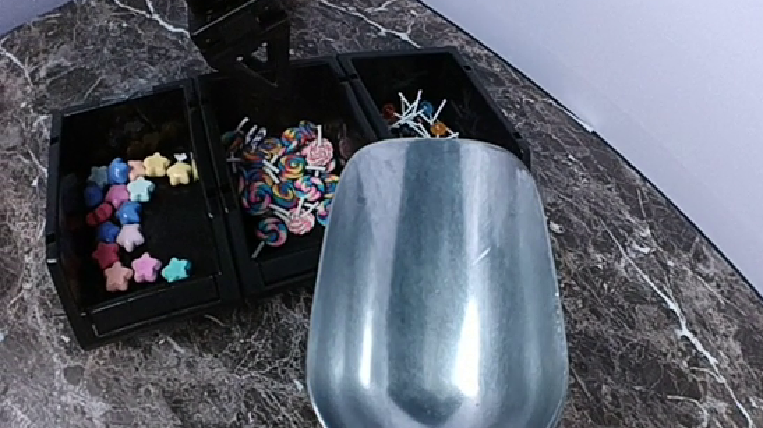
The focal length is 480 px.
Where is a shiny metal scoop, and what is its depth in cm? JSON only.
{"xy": [438, 352], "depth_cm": 11.9}
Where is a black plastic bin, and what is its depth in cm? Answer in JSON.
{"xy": [131, 128], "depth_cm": 32.4}
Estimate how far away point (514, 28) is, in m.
0.57
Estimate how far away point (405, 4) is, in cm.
58.9
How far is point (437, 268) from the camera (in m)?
0.13
